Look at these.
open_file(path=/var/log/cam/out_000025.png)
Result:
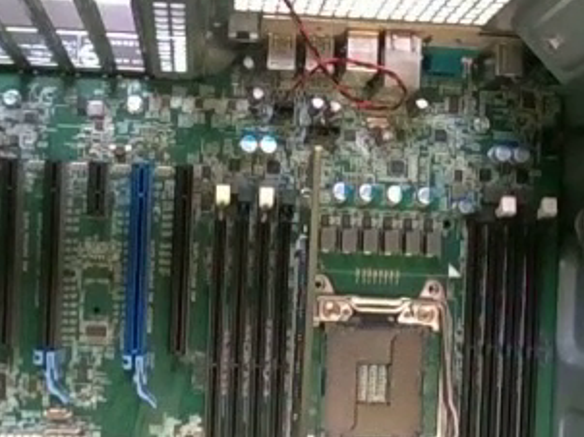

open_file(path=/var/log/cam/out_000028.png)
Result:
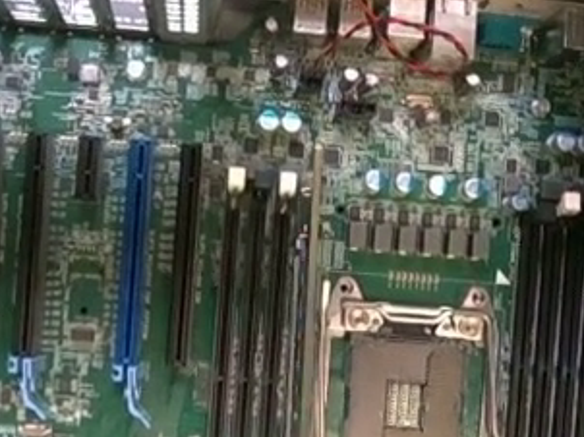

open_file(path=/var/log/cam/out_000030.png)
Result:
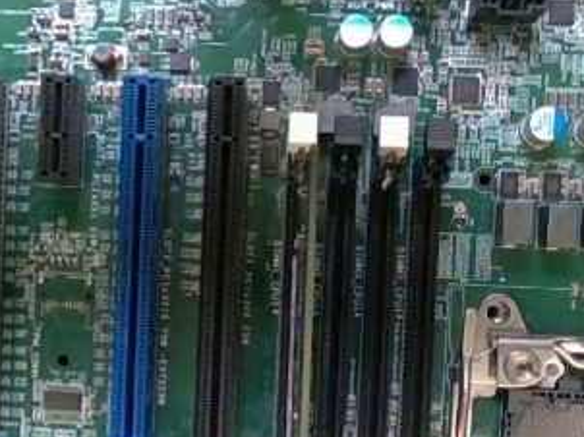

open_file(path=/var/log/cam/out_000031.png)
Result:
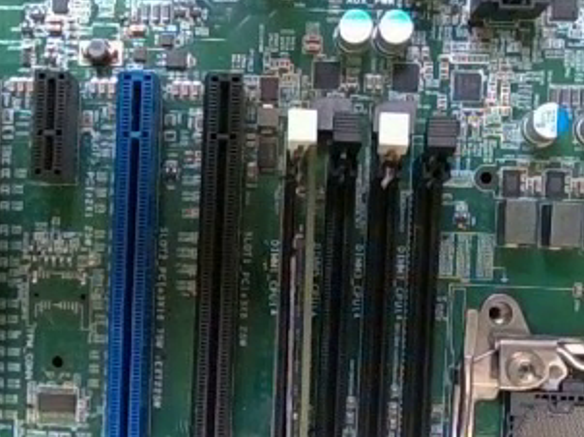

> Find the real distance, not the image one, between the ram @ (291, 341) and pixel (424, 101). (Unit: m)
0.066
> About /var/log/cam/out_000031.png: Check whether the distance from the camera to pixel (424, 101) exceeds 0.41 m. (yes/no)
No.
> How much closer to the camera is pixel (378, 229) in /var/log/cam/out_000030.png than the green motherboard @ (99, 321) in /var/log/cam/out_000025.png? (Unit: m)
0.169
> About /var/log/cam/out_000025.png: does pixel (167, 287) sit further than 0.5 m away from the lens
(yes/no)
No.
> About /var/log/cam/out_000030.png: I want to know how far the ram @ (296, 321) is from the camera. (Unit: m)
0.186
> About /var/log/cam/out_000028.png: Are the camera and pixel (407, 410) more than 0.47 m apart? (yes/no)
No.
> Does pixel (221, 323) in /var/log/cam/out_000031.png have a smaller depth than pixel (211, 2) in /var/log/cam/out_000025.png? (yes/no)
Yes.
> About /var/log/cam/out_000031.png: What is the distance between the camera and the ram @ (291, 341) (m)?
0.182
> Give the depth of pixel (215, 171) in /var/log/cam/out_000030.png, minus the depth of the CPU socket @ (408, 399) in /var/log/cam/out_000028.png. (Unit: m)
-0.132
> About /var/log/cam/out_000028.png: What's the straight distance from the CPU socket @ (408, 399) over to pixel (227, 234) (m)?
0.102
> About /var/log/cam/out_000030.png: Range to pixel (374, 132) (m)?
0.187
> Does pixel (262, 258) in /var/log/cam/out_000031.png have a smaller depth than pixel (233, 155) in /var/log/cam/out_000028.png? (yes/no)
Yes.
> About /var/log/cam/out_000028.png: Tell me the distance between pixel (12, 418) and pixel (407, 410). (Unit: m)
0.162
